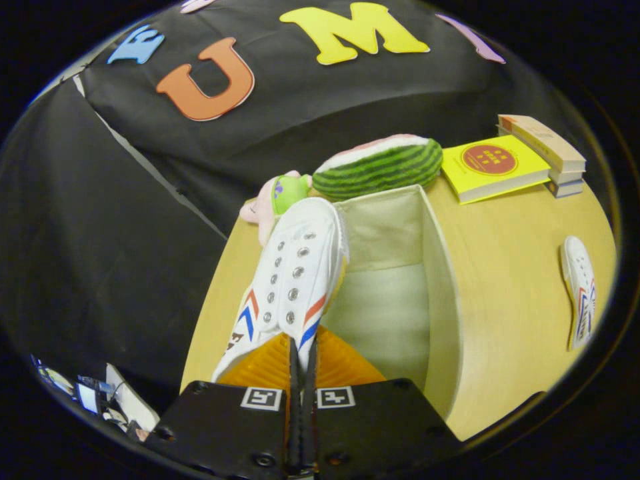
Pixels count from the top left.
Do you have the watermelon toy in sight?
Yes.
Compare the spot at pixel (203, 189) with the spot at pixel (185, 117): which one is closer to the camera?
The spot at pixel (185, 117).
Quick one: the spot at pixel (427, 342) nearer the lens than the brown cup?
I can't see the brown cup here.
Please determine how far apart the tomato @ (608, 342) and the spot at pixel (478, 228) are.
I can't tell, because I don't see any tomato.
